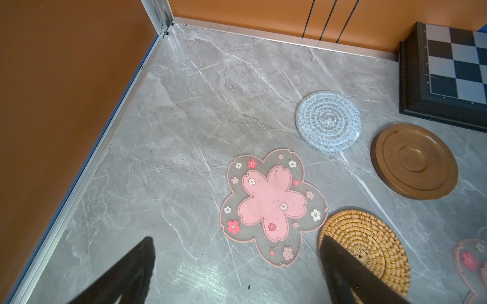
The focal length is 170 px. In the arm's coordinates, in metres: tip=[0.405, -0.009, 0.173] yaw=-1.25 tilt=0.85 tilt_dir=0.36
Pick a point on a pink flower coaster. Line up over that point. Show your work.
Pink flower coaster: pixel (274, 207)
Where the gripper would land: (240, 233)
Error right in the picture ~ 0.052 m
Error up in the picture ~ 0.031 m
Picture right, in the arm's axes = (cos(yaw), sin(yaw)) = (cos(-1.25), sin(-1.25)) = (0.315, -0.949)
Picture up, in the arm's axes = (-sin(yaw), cos(yaw)) = (0.949, 0.315)
Move = error right * picture right + error up * picture up = 0.052 * (0.315, -0.949) + 0.031 * (0.949, 0.315) = (0.046, -0.040) m
Goal = tip + move = (0.405, -0.009) + (0.046, -0.040) = (0.451, -0.049) m
Distance to move = sqrt(0.046**2 + (-0.040)**2) = 0.061 m
Already lined up (within 0.02 m)? 0.061 >= 0.02, so no
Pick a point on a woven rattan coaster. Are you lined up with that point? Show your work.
Woven rattan coaster: pixel (359, 231)
Where the gripper would land: (240, 233)
Error right in the picture ~ 0.162 m
Error up in the picture ~ 0.001 m
Picture right, in the arm's axes = (cos(yaw), sin(yaw)) = (cos(-1.25), sin(-1.25)) = (0.315, -0.949)
Picture up, in the arm's axes = (-sin(yaw), cos(yaw)) = (0.949, 0.315)
Move = error right * picture right + error up * picture up = 0.162 * (0.315, -0.949) + 0.001 * (0.949, 0.315) = (0.052, -0.153) m
Goal = tip + move = (0.405, -0.009) + (0.052, -0.153) = (0.457, -0.162) m
Distance to move = sqrt(0.052**2 + (-0.153)**2) = 0.162 m
Lined up (within 0.02 m)? 0.162 >= 0.02, so no
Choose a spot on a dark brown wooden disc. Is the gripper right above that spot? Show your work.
Dark brown wooden disc: pixel (413, 159)
Where the gripper would land: (240, 233)
Error right in the picture ~ 0.264 m
Error up in the picture ~ 0.093 m
Picture right, in the arm's axes = (cos(yaw), sin(yaw)) = (cos(-1.25), sin(-1.25)) = (0.315, -0.949)
Picture up, in the arm's axes = (-sin(yaw), cos(yaw)) = (0.949, 0.315)
Move = error right * picture right + error up * picture up = 0.264 * (0.315, -0.949) + 0.093 * (0.949, 0.315) = (0.171, -0.221) m
Goal = tip + move = (0.405, -0.009) + (0.171, -0.221) = (0.576, -0.230) m
Distance to move = sqrt(0.171**2 + (-0.221)**2) = 0.279 m
Lined up (within 0.02 m)? 0.279 >= 0.02, so no
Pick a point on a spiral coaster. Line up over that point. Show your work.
Spiral coaster: pixel (328, 126)
Where the gripper would land: (240, 233)
Error right in the picture ~ 0.149 m
Error up in the picture ~ 0.151 m
Picture right, in the arm's axes = (cos(yaw), sin(yaw)) = (cos(-1.25), sin(-1.25)) = (0.315, -0.949)
Picture up, in the arm's axes = (-sin(yaw), cos(yaw)) = (0.949, 0.315)
Move = error right * picture right + error up * picture up = 0.149 * (0.315, -0.949) + 0.151 * (0.949, 0.315) = (0.190, -0.094) m
Goal = tip + move = (0.405, -0.009) + (0.190, -0.094) = (0.595, -0.103) m
Distance to move = sqrt(0.190**2 + (-0.094)**2) = 0.212 m
Already lined up (within 0.02 m)? 0.212 >= 0.02, so no
